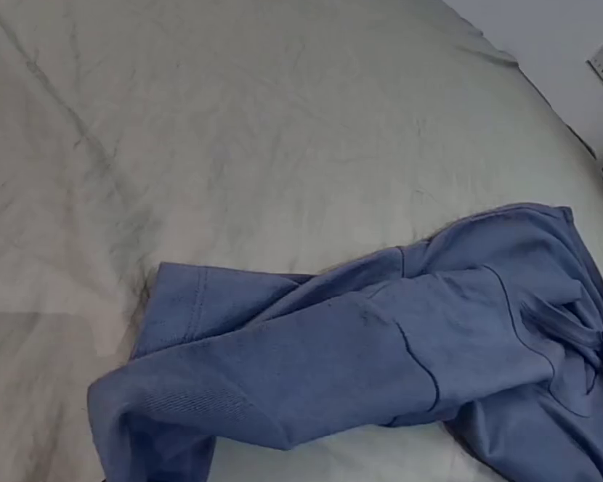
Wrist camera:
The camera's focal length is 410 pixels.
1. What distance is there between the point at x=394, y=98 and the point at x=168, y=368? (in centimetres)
about 35.2 centimetres
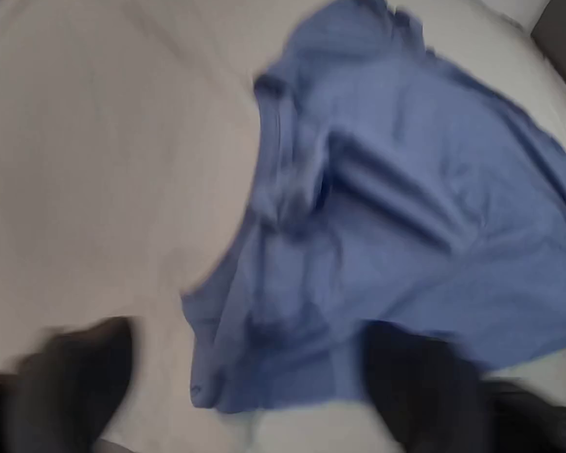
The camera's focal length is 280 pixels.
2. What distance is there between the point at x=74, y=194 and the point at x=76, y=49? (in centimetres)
about 26.8 centimetres
